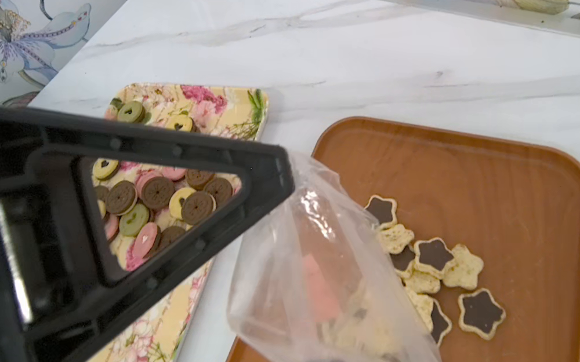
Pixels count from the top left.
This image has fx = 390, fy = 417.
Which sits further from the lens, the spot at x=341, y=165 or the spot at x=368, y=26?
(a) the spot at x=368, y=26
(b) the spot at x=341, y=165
(a)
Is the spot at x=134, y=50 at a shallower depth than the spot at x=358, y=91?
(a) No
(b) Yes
(a)
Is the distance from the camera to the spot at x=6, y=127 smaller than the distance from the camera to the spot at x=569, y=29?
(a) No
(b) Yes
(b)
